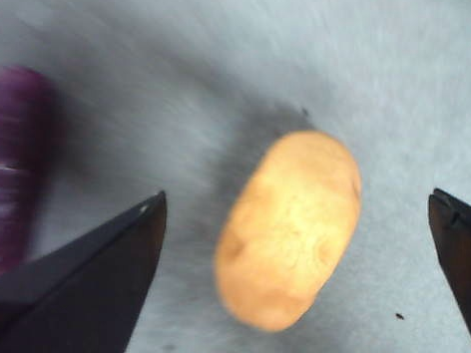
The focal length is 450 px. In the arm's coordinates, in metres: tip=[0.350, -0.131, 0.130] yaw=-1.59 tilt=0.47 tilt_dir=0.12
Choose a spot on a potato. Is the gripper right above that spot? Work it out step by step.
Potato: at (288, 227)
Spot straight below the gripper: (309, 192)
Error right in the image: about -0.009 m
Error up in the image: about -0.015 m
Image right, in the arm's axes = (cos(yaw), sin(yaw)) = (cos(-1.59), sin(-1.59)) = (-0.019, -1.000)
Image up, in the arm's axes = (-sin(yaw), cos(yaw)) = (1.000, -0.019)
Move = error right * image right + error up * image up = -0.009 * (-0.019, -1.000) + (-0.015) * (1.000, -0.019) = (-0.015, 0.009) m
Target = tip + move = (0.350, -0.131) + (-0.015, 0.009) = (0.335, -0.122) m
Length of the move = sqrt((-0.015)^2 + 0.009^2) = 0.017 m
Lined up (within 0.02 m)? 0.017 < 0.02, so yes
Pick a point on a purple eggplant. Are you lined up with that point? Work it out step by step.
Purple eggplant: at (6, 163)
Spot straight below the gripper: (309, 192)
Error right in the image: about -0.150 m
Error up in the image: about 0.014 m
Image right, in the arm's axes = (cos(yaw), sin(yaw)) = (cos(-1.59), sin(-1.59)) = (-0.019, -1.000)
Image up, in the arm's axes = (-sin(yaw), cos(yaw)) = (1.000, -0.019)
Move = error right * image right + error up * image up = -0.150 * (-0.019, -1.000) + 0.014 * (1.000, -0.019) = (0.017, 0.150) m
Target = tip + move = (0.350, -0.131) + (0.017, 0.150) = (0.367, 0.019) m
Length of the move = sqrt(0.017^2 + 0.150^2) = 0.151 m
Lined up (within 0.02 m)? 0.151 >= 0.02, so no
